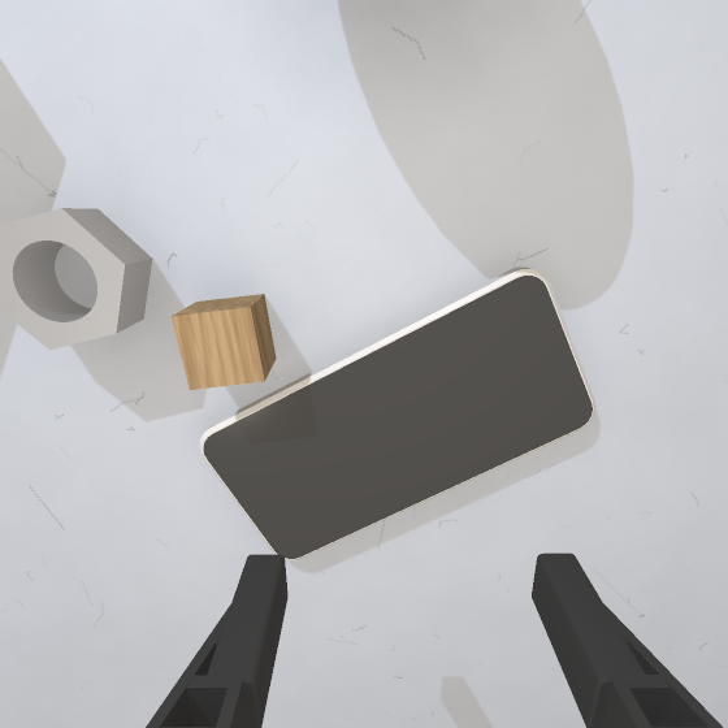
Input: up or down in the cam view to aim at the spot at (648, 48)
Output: Up.
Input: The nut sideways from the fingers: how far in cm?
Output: Left: 11.7 centimetres.
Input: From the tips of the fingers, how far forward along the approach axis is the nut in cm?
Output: Around 5.6 centimetres.
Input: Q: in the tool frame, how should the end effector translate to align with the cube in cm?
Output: Left: 5.5 centimetres / up: 4.9 centimetres.
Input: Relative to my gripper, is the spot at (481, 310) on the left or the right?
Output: Right.
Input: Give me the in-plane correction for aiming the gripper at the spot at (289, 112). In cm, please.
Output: Left: 3.6 centimetres / up: 11.6 centimetres.
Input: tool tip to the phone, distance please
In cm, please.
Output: Around 6.4 centimetres.
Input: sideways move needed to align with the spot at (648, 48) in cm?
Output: Right: 7.6 centimetres.
